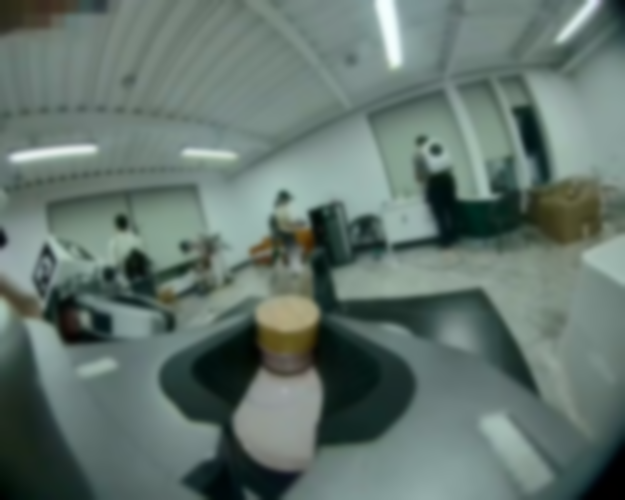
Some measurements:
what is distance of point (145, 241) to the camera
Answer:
2.76 meters.
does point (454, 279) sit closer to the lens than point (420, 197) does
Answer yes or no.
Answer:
Yes.
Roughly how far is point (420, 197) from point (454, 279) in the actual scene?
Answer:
1.47 meters.
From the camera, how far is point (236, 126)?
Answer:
2.39 meters.
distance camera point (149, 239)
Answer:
2.83 meters.
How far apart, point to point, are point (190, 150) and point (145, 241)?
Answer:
2.32 meters.
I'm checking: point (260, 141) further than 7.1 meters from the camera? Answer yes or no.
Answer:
No.
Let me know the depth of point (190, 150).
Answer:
2.01 meters.
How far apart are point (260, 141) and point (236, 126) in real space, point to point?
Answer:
0.73 meters.
